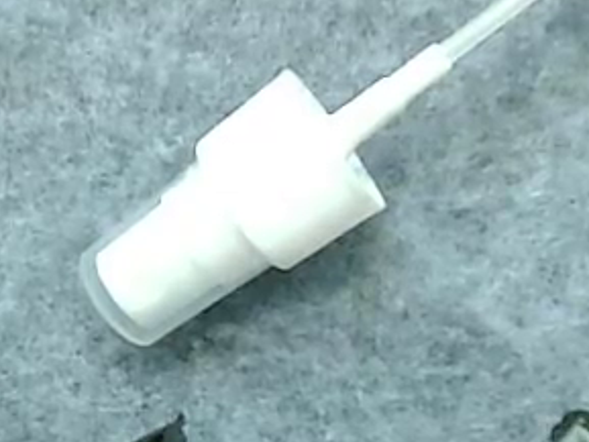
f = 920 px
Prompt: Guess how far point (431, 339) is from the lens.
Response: around 5 in

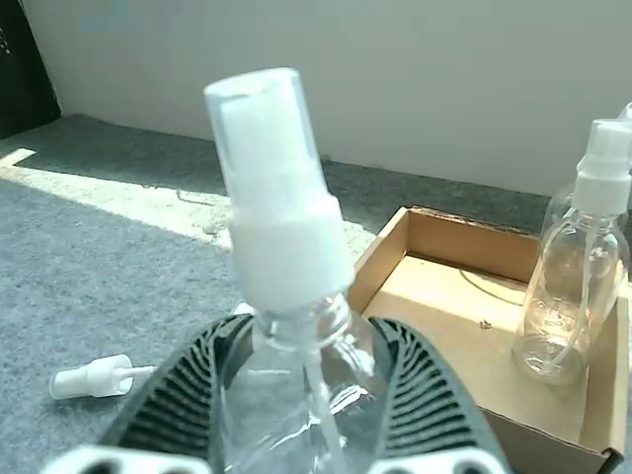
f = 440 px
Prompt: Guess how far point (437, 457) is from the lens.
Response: around 3 in

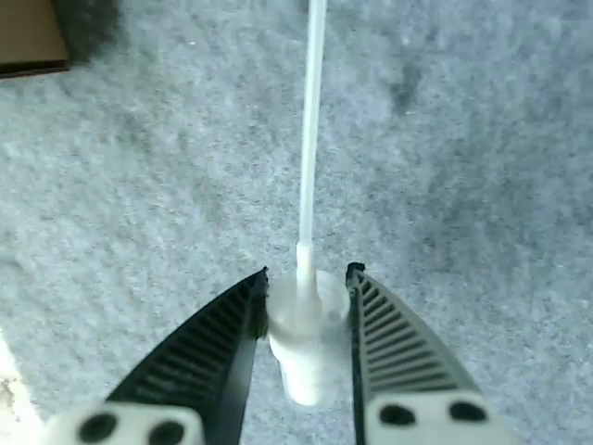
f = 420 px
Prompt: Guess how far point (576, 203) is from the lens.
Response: around 5 in

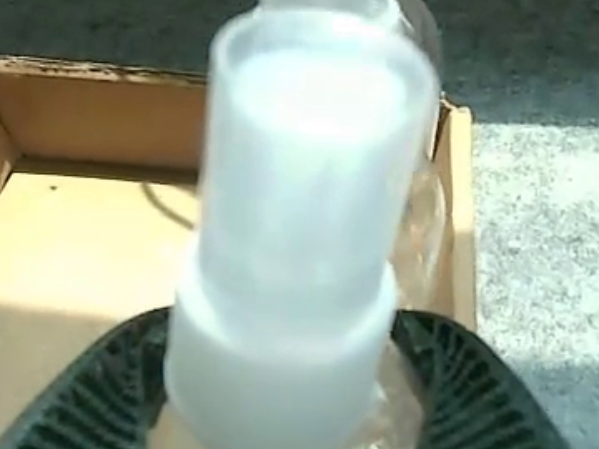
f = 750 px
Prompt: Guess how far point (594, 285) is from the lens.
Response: around 9 in

